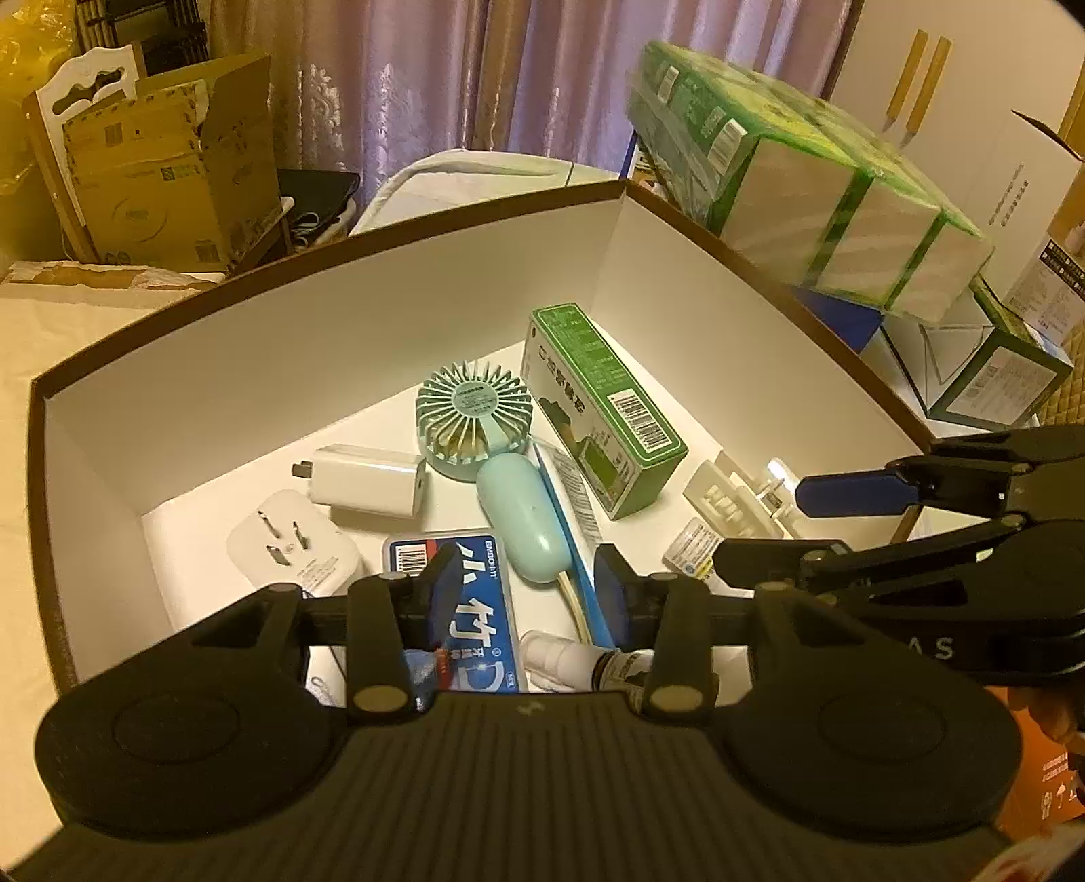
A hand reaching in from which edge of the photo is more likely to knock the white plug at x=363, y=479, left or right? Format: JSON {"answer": "left"}
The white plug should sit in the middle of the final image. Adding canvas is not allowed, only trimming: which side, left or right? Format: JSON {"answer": "right"}
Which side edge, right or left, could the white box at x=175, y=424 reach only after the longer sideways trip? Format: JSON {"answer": "right"}
